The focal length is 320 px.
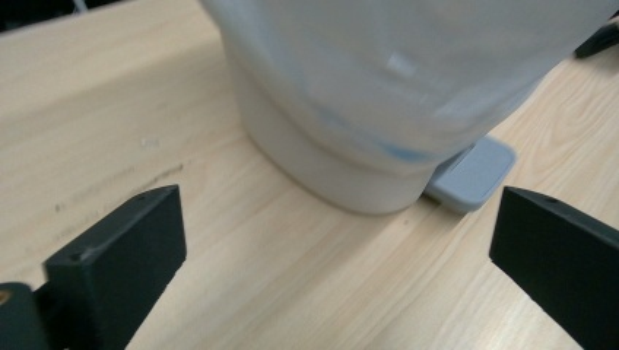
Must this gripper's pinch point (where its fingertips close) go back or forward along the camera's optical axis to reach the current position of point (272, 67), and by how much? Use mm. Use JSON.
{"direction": "forward", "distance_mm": 30}

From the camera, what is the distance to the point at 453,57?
0.343 ft

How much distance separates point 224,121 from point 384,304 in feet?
0.647

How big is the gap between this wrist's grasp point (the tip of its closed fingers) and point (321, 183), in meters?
0.098

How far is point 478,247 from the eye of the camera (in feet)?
0.679

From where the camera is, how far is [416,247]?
207mm

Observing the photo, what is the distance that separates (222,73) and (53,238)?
0.208 m

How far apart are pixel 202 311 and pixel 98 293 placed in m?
0.139

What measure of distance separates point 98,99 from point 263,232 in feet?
0.727

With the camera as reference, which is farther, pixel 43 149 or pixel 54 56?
pixel 54 56

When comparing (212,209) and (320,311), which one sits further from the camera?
(212,209)

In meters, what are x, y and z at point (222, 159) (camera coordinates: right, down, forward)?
(-0.069, -0.012, 0.253)

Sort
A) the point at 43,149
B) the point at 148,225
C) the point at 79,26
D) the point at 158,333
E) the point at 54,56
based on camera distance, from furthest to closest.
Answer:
1. the point at 79,26
2. the point at 54,56
3. the point at 43,149
4. the point at 158,333
5. the point at 148,225

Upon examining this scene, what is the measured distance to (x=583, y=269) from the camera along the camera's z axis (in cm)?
6.3

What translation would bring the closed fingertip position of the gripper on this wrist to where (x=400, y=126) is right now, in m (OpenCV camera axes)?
(0.028, -0.028, 0.018)

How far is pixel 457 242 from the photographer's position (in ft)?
0.685

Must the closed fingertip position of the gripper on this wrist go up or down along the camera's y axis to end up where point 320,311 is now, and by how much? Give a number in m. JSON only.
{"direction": "down", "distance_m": 0.070}

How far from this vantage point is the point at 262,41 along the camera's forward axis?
138 mm

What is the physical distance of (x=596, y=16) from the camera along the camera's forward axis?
9.9 centimetres

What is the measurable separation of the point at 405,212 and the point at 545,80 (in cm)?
25.0

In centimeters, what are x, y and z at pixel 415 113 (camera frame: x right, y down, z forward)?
(4.1, -2.4, 12.4)

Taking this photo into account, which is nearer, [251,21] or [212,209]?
[251,21]

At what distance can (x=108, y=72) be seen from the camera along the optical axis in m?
0.330

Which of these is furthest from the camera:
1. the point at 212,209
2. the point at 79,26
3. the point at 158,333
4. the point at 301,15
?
the point at 79,26

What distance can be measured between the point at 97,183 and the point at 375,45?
22.7 centimetres

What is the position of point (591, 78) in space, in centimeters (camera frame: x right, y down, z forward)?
(30.5, -10.5, 34.0)

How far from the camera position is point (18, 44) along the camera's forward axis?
363mm
